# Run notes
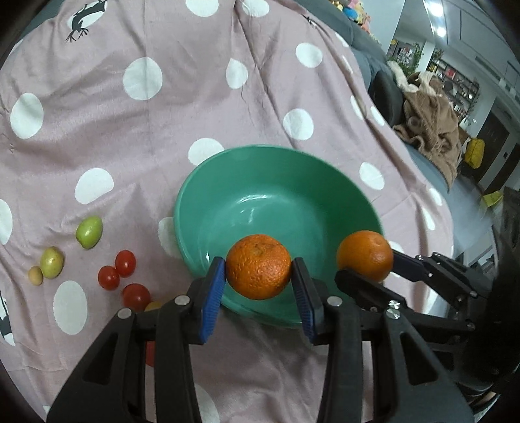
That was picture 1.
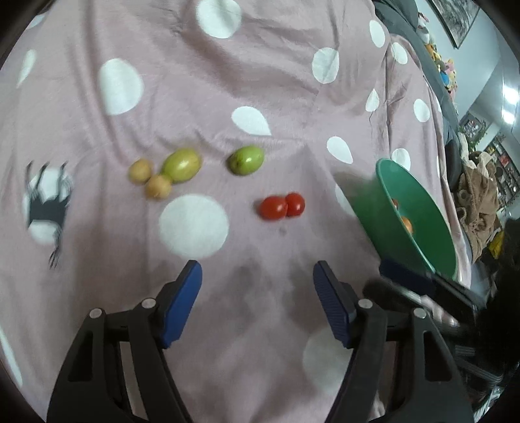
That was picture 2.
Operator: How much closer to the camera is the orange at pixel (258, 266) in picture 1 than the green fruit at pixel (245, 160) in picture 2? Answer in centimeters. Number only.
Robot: 11.9
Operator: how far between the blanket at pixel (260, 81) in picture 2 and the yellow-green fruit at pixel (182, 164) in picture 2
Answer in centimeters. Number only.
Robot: 17.7
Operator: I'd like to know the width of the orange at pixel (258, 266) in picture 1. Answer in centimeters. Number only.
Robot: 3.8
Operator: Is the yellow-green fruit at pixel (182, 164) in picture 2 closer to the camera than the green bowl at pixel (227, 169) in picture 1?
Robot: Yes.
